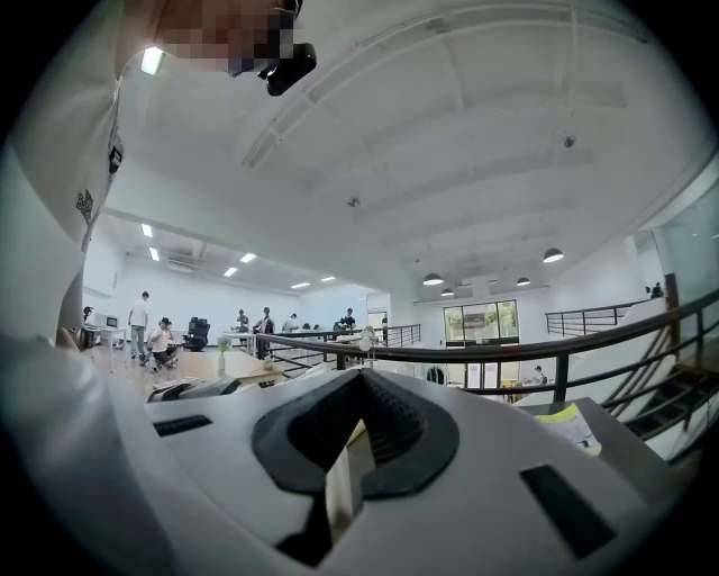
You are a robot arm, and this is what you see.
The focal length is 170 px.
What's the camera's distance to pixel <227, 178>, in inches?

75.0 inches

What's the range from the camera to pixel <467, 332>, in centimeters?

688.4 centimeters

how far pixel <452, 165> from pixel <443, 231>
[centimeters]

196.3 centimeters

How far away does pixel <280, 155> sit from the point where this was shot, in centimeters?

223.6 centimeters

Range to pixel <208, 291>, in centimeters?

538.9 centimeters

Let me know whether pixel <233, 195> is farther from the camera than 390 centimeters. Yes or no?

no

